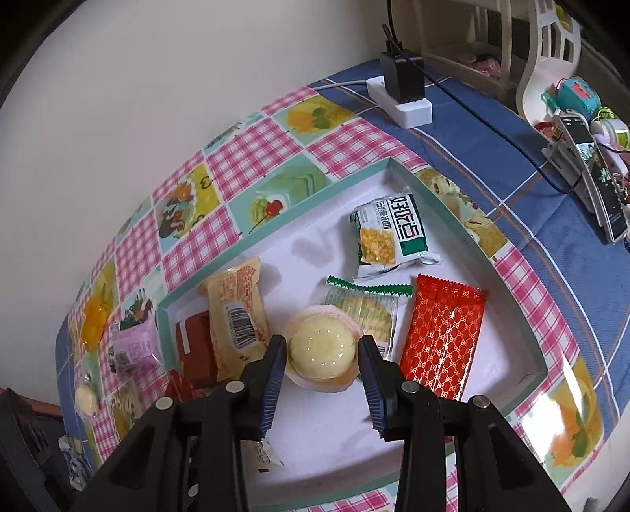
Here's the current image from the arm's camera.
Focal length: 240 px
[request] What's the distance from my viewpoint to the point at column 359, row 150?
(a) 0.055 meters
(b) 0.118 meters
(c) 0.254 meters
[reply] (c) 0.254 meters
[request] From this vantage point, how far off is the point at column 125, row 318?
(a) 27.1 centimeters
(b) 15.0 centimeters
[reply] (a) 27.1 centimeters
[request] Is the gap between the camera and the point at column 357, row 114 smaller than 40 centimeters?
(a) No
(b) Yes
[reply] (b) Yes
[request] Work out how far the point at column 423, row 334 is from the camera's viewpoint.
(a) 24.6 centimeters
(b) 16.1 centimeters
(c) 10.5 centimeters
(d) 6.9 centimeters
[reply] (b) 16.1 centimeters
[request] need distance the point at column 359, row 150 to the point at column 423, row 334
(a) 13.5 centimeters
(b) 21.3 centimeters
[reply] (b) 21.3 centimeters
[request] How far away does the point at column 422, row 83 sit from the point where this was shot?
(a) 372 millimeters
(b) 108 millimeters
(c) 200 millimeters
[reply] (c) 200 millimeters
